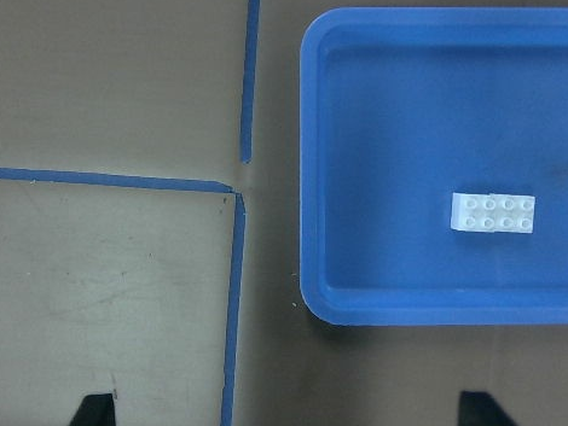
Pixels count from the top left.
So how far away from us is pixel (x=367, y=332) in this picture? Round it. around 52 cm
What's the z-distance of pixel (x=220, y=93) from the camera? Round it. around 49 cm
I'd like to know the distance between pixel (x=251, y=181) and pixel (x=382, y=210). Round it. around 12 cm
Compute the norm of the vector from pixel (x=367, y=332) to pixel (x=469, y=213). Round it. around 14 cm
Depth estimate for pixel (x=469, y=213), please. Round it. around 49 cm
